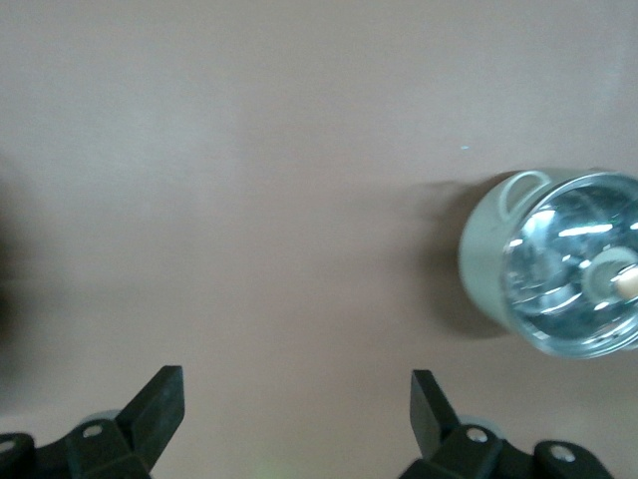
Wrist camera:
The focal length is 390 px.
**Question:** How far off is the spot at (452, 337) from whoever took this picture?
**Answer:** 635 millimeters

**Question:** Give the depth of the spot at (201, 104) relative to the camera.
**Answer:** 533 millimeters

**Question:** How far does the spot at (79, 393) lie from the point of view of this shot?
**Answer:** 592 millimeters

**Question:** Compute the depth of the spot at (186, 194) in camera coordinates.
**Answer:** 553 millimeters

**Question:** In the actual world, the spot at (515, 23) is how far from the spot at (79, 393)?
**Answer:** 856 millimeters

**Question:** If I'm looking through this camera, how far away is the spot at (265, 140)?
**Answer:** 550 millimeters

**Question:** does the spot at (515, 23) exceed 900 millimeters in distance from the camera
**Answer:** no

